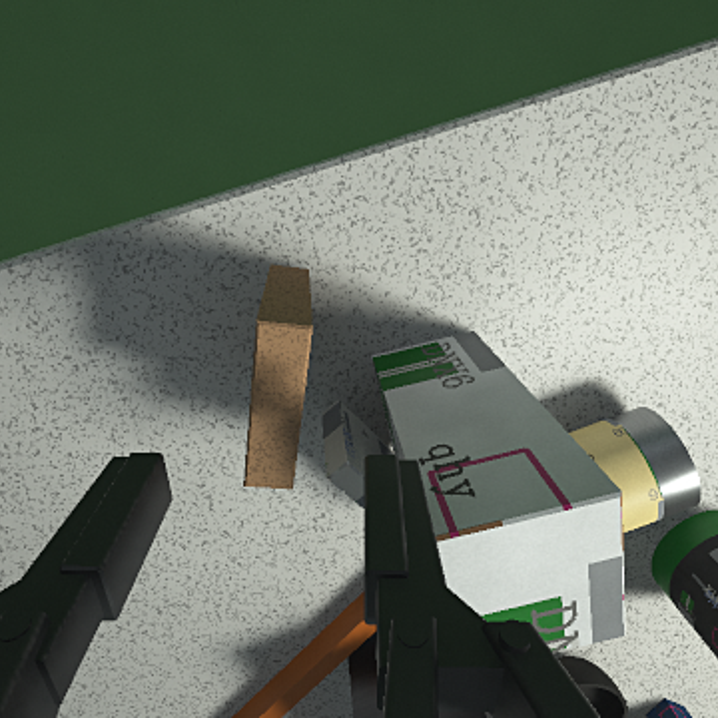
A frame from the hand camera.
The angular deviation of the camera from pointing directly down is 23°.
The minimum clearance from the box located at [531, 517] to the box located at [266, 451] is 1.2 inches.
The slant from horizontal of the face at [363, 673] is 90°.
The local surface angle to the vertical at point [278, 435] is 90°.
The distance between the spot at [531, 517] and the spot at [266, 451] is 2.9 inches.
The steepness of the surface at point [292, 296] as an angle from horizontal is 90°.
